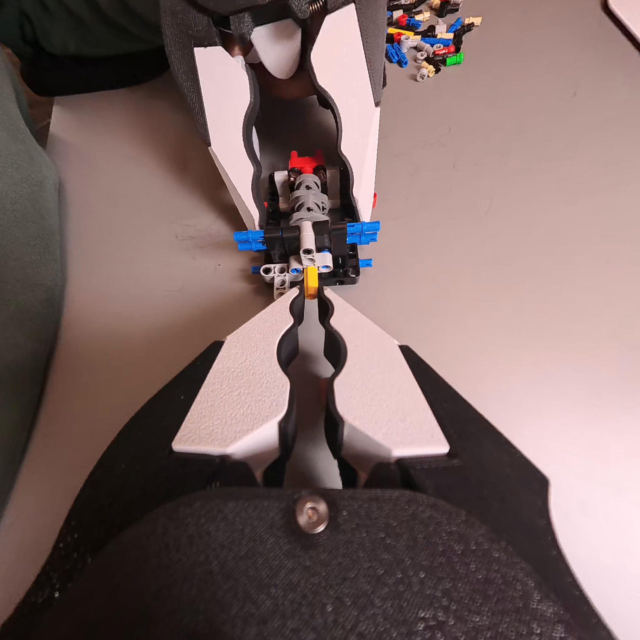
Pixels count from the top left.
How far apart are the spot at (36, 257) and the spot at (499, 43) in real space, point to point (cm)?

37.7 centimetres

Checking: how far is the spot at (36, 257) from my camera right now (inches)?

7.6 inches

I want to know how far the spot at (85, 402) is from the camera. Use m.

0.178 metres

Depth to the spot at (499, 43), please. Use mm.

215 millimetres

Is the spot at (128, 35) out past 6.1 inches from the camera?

Yes

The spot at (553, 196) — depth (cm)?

17.3 centimetres

